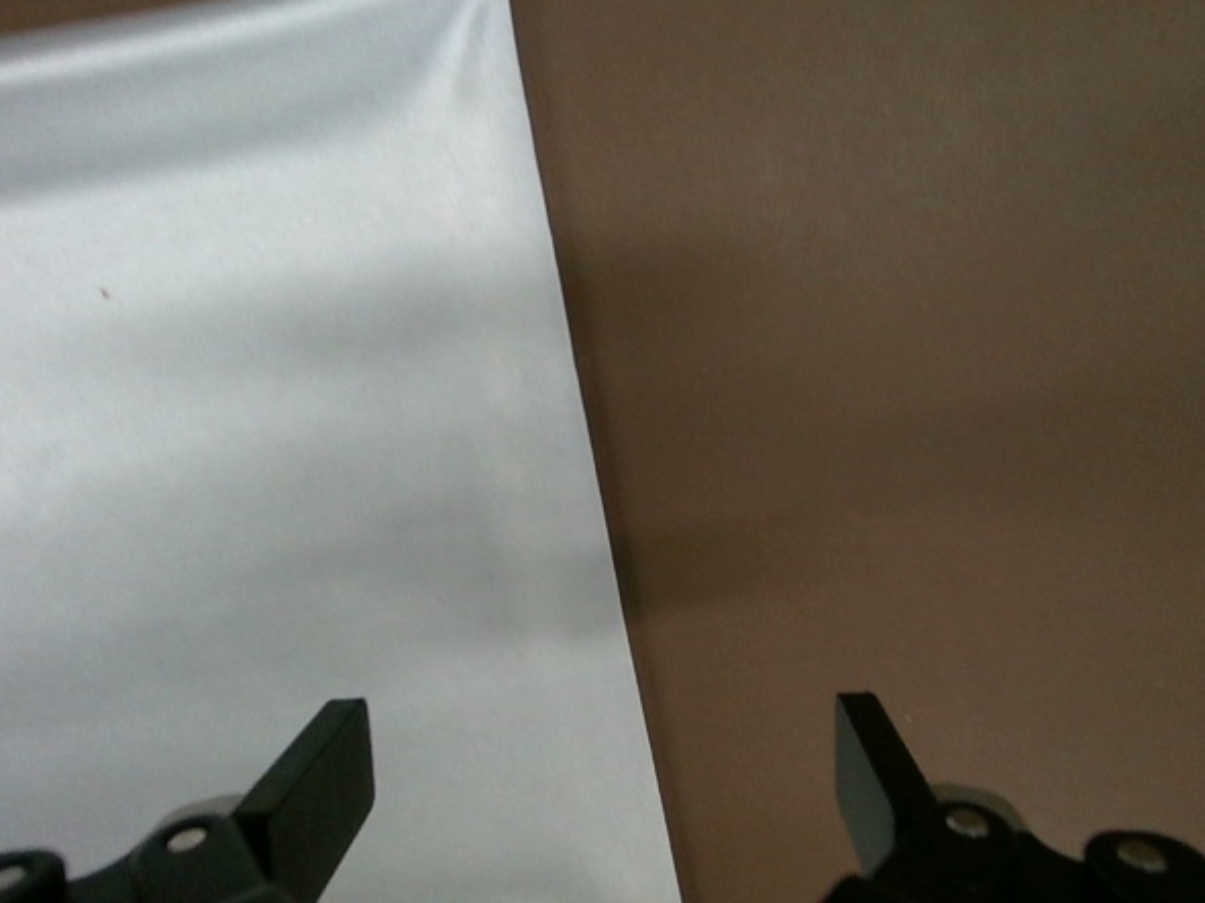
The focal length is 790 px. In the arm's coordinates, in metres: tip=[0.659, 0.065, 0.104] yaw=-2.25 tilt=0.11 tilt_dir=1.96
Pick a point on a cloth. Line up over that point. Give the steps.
Cloth: pixel (296, 465)
Where the gripper would land: (640, 517)
Offset right in the picture ~ -0.121 m
Offset up in the picture ~ 0.019 m
Picture right, in the arm's axes = (cos(yaw), sin(yaw)) = (cos(-2.25), sin(-2.25)) = (-0.628, -0.778)
Picture up, in the arm's axes = (-sin(yaw), cos(yaw)) = (0.778, -0.628)
Move = offset right * picture right + offset up * picture up = -0.121 * (-0.628, -0.778) + 0.019 * (0.778, -0.628) = (0.091, 0.082) m
New position = tip + move = (0.659, 0.065) + (0.091, 0.082) = (0.750, 0.147) m
Distance to move = sqrt(0.091**2 + 0.082**2) = 0.122 m
Lined up to begin with (within 0.02 m)? 0.122 >= 0.02, so no
